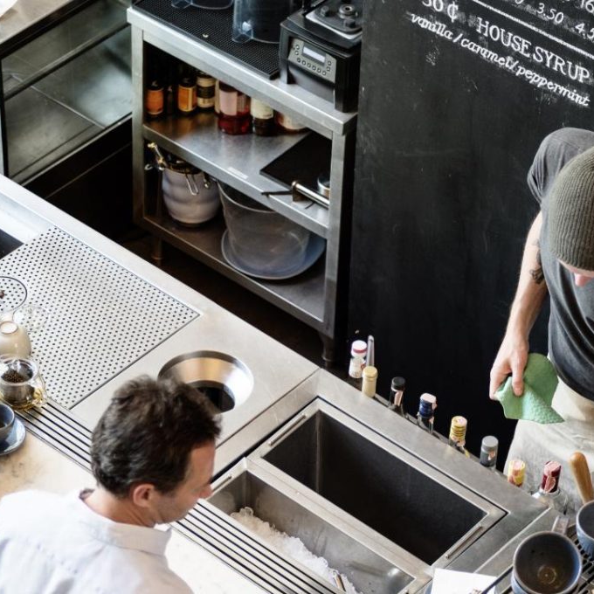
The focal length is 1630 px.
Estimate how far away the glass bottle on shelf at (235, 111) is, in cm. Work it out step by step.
Edge pixels: (227, 84), (230, 135)
Actual size ≈ 14.8 cm
Apparent size = sqrt((230 - 227)^2 + (135 - 84)^2) = 51 px
Distance from the camera = focal length * actual size / apparent size = 1630 * 14.8 / 51 = 473.0 cm
